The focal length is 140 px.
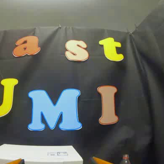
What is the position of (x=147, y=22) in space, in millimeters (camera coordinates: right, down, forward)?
(555, -580, 935)

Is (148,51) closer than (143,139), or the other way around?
(143,139)

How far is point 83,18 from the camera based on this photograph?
7.207 feet

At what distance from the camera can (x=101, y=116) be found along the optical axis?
87.6 cm

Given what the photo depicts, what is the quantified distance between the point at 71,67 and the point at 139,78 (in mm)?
517

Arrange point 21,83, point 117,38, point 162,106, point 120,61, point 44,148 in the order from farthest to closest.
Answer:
point 117,38
point 120,61
point 21,83
point 162,106
point 44,148

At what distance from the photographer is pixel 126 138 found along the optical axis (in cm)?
81.8

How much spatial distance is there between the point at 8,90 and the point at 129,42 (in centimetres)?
109.5

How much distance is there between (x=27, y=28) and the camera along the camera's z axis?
1129mm

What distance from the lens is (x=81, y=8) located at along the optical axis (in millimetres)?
2003

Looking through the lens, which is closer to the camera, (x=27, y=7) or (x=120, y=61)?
(x=120, y=61)

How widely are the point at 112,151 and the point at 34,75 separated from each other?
797mm

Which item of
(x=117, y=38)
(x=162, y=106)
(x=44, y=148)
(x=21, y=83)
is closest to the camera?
(x=44, y=148)

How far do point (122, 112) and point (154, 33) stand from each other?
729 mm

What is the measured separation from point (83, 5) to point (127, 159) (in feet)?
7.680

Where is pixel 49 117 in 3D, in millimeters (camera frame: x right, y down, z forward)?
(-203, 255, 822)

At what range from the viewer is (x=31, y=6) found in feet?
6.141

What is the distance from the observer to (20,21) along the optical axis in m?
2.119

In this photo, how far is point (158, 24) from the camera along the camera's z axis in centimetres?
81.1

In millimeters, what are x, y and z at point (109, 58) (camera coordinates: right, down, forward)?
(220, -211, 1066)

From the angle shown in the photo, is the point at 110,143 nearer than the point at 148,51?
Yes

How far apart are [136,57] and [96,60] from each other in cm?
34.7

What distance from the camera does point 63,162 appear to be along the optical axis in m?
0.400
